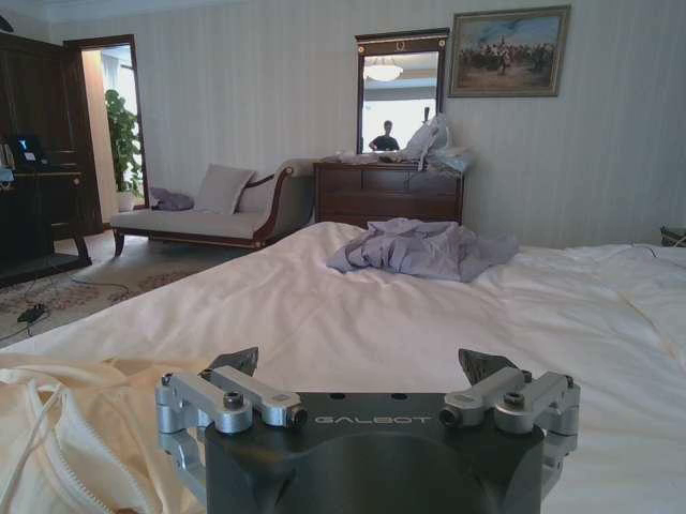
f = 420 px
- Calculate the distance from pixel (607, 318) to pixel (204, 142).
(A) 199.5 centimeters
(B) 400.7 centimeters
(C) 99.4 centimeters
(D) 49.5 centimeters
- B
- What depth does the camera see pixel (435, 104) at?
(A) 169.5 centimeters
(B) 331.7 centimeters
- B
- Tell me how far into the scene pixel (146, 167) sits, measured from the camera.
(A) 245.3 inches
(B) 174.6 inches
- B
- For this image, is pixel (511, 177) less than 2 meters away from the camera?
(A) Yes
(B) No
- B
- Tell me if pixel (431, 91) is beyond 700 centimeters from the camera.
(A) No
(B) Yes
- A
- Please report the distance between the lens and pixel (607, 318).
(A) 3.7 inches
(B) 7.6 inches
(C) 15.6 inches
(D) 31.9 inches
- D
